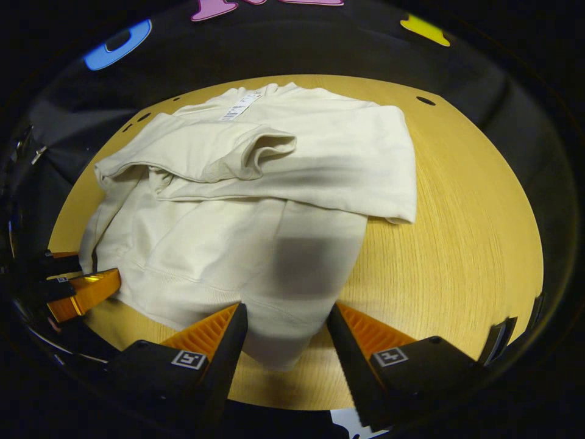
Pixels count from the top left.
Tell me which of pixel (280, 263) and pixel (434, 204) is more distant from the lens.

Pixel (434, 204)

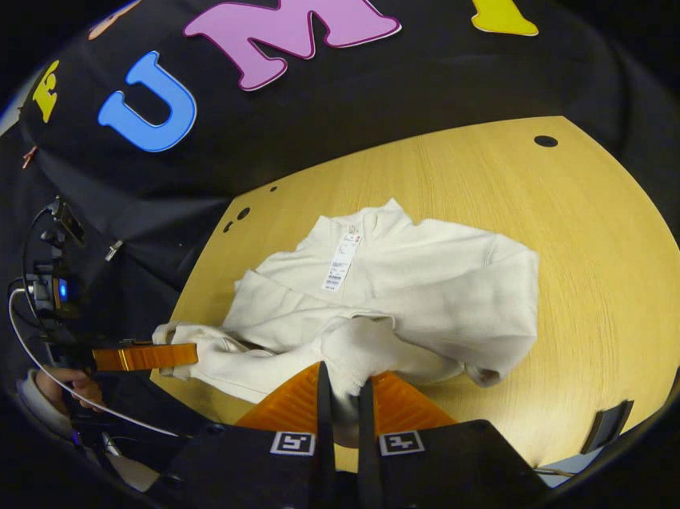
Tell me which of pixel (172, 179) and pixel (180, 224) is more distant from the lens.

Pixel (180, 224)

